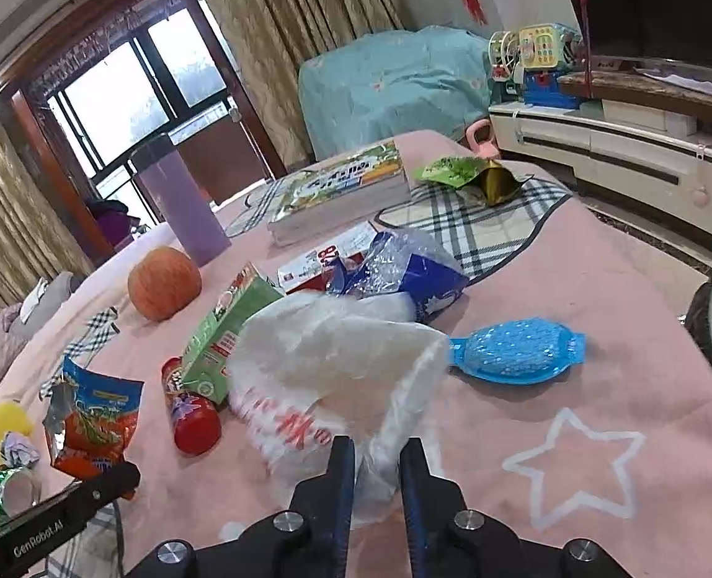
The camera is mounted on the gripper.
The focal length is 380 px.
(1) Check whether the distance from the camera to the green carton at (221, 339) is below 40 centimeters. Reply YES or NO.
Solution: YES.
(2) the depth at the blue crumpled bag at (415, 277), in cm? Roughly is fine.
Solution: That's 20 centimeters.
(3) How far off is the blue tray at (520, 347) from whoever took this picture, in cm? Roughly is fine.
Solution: That's 16 centimeters.
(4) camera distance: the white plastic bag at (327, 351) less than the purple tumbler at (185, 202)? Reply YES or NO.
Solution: YES.
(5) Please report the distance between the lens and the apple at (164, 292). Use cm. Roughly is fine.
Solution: It's roughly 40 centimeters from the lens.
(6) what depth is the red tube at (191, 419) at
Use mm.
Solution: Roughly 206 millimeters.
